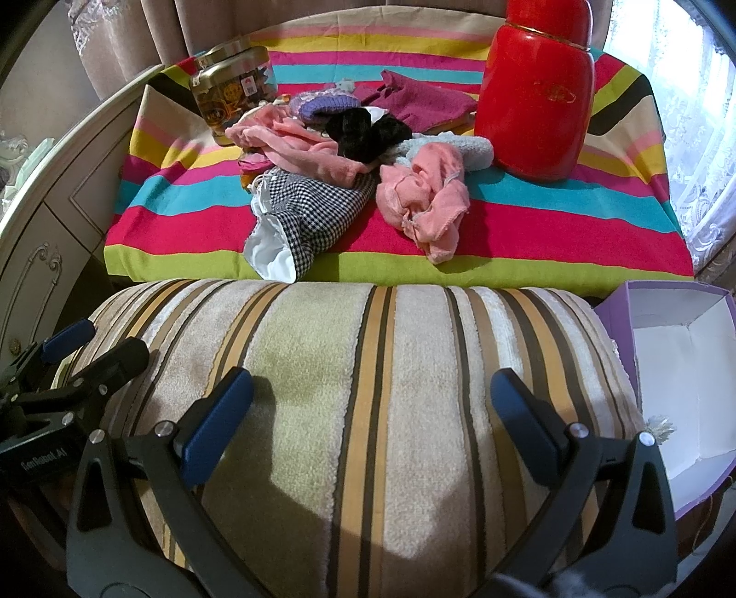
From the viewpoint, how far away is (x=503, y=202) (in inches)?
10.01

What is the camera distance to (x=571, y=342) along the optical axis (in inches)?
4.96

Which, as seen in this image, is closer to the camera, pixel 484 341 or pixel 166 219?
pixel 484 341

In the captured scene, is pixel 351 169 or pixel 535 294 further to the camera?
pixel 351 169

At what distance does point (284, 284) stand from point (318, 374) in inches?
3.09

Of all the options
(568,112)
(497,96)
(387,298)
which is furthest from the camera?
(497,96)

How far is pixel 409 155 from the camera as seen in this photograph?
9.22 inches

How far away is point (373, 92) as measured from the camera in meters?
0.353

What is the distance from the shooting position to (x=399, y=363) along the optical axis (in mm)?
117

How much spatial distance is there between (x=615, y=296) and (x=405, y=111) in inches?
12.74

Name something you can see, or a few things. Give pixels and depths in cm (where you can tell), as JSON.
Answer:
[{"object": "open purple box", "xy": [676, 377]}, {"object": "magenta cloth", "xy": [416, 104], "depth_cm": 31.4}, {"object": "red canister", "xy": [534, 88], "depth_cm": 18.3}, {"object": "metal-lidded jar", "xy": [230, 92], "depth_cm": 30.4}]

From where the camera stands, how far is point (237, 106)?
32.8 cm

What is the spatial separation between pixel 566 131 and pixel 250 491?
1.159 ft

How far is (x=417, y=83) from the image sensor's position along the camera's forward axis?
30.3 centimetres

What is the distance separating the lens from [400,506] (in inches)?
2.83

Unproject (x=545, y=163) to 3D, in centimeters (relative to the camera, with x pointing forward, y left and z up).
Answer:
(24.0, -18.6, 13.2)

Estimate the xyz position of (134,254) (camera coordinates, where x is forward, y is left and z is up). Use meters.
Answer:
(0.262, 0.295, 0.041)

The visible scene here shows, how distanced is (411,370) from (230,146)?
0.451 m
